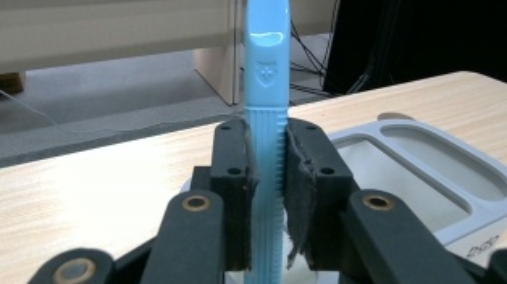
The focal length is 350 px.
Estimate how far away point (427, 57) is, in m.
1.261
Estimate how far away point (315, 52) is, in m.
1.976
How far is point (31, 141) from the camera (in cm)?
152.3
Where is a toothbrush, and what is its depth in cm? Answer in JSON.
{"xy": [267, 23], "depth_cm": 9.1}
